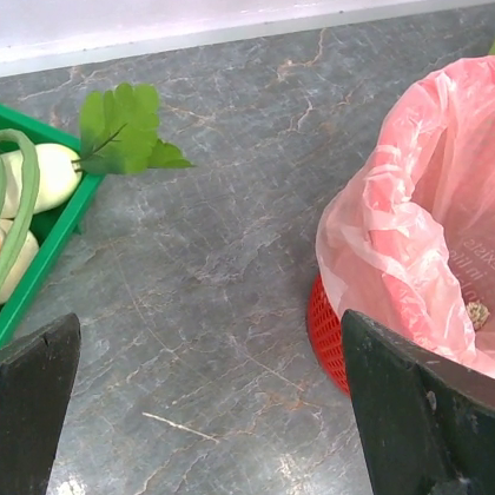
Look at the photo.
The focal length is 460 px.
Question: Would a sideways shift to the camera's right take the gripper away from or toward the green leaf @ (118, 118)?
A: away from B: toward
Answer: A

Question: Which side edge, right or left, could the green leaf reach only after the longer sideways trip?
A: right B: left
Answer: A

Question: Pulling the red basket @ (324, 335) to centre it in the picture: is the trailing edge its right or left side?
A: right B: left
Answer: A

